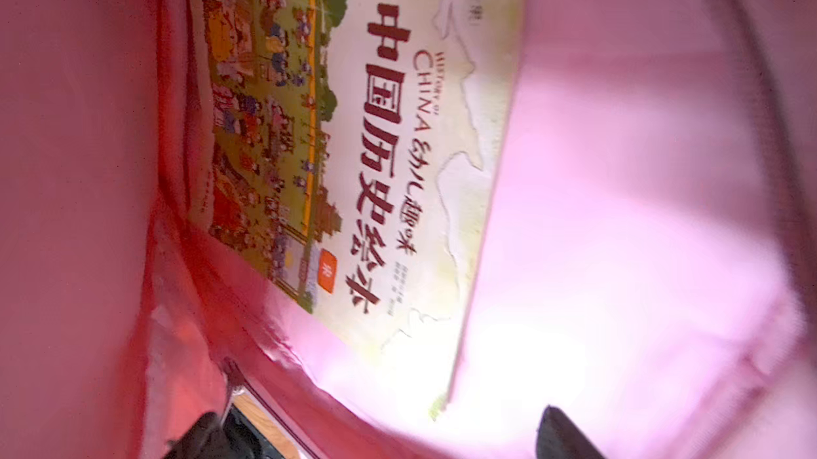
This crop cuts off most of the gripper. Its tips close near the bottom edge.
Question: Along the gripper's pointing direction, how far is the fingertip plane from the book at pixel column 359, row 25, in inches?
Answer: approx. 4 in

